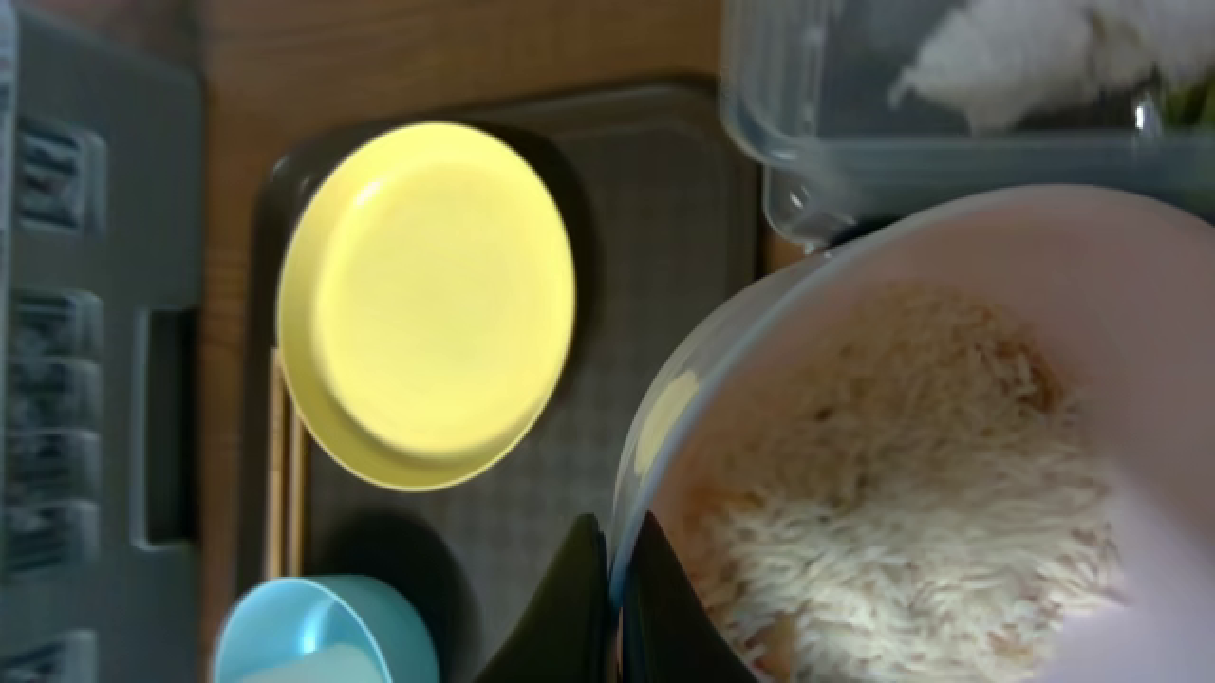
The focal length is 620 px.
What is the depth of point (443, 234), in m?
0.327
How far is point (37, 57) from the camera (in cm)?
33.9
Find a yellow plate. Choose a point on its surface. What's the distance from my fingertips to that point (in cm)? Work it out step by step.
Where the fingertips would meet: at (600, 564), depth ≈ 9.5 cm
Yellow plate: at (428, 283), depth ≈ 32.9 cm
Forward = object depth - fingertip depth = 32.9 - 9.5 = 23.4 cm
Right of the fingertips ≈ -9.3 cm
Down from the fingertips ≈ -6.4 cm
Straight-line distance = sqrt(forward^2 + right^2 + down^2) = sqrt(23.4^2 + (-9.3)^2 + (-6.4)^2) = 26.0 cm
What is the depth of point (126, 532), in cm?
35.8
